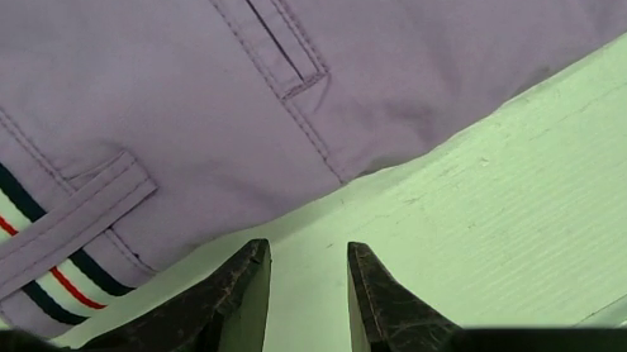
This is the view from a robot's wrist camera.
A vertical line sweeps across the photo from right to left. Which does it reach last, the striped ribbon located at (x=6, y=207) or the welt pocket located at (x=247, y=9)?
the striped ribbon
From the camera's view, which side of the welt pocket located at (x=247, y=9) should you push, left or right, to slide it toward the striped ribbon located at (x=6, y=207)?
right
